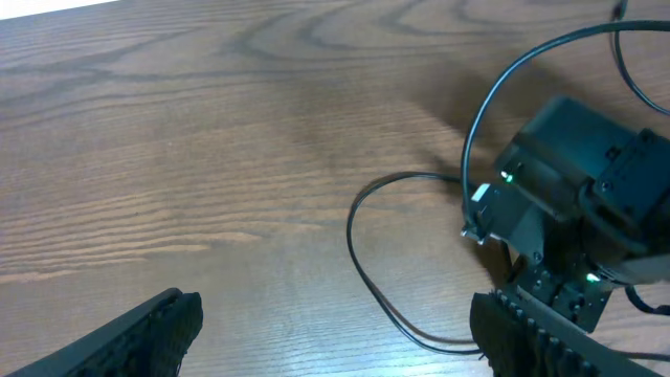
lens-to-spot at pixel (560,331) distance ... 68 millimeters
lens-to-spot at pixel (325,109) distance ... 423 millimeters
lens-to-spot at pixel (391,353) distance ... 371 millimeters
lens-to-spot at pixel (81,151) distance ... 420 millimeters
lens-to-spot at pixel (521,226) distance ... 300 millimeters
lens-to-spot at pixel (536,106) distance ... 420 millimeters
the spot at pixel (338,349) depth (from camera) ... 373 millimeters
